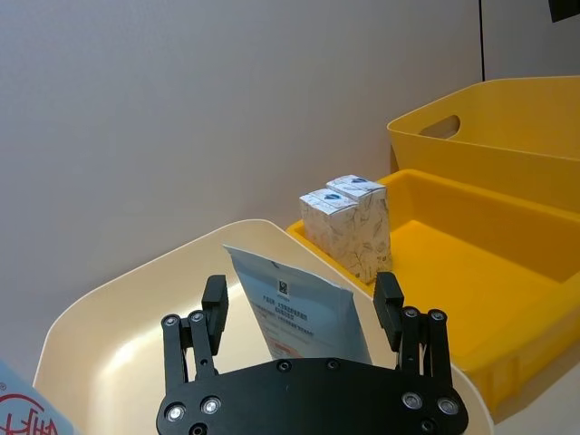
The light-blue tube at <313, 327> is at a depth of 15.1 cm.
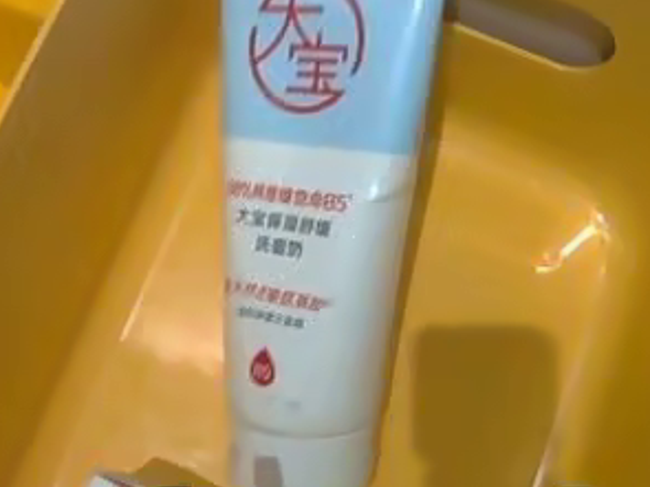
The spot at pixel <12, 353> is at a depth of 26.4 cm.
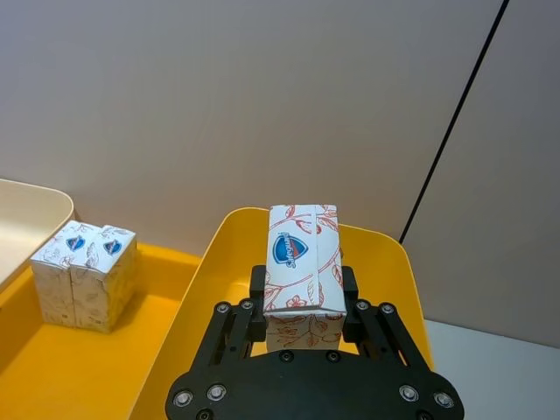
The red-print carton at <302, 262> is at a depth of 15.4 cm.
